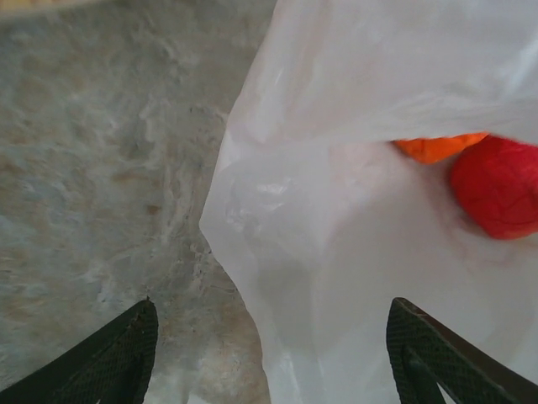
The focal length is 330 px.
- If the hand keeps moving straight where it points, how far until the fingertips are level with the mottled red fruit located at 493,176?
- 9.7cm
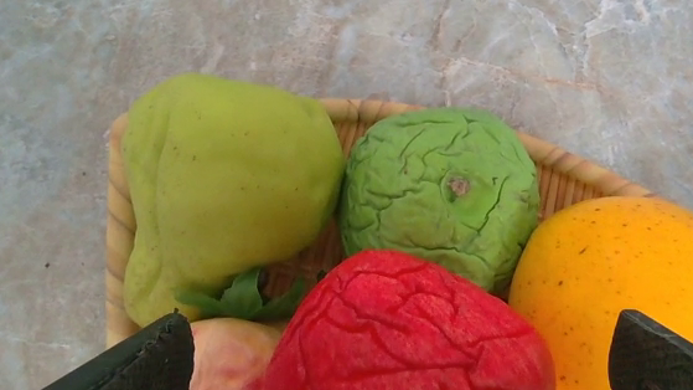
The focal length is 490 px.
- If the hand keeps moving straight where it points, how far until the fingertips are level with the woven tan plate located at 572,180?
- 9.9cm
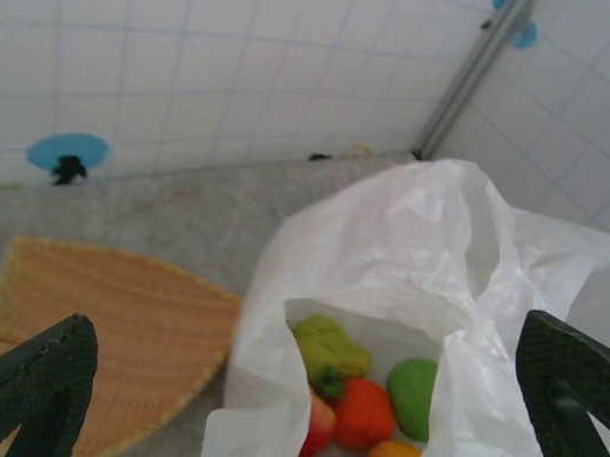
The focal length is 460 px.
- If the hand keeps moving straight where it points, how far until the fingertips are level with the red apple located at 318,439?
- 16.6cm
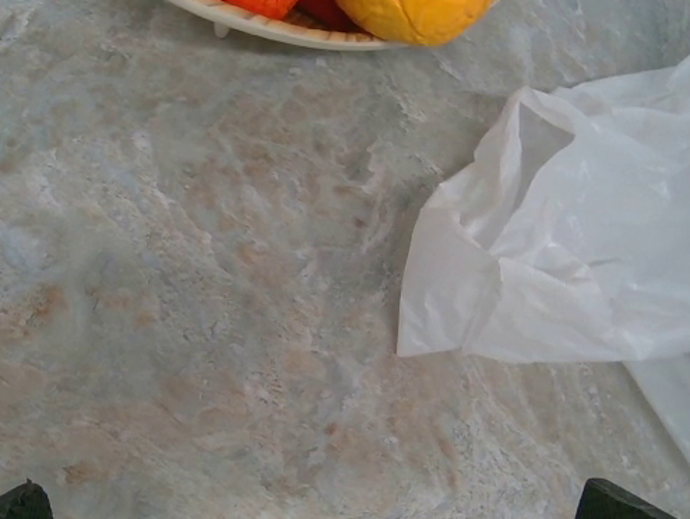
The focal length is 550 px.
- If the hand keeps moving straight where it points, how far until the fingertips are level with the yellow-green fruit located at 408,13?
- 16.0cm
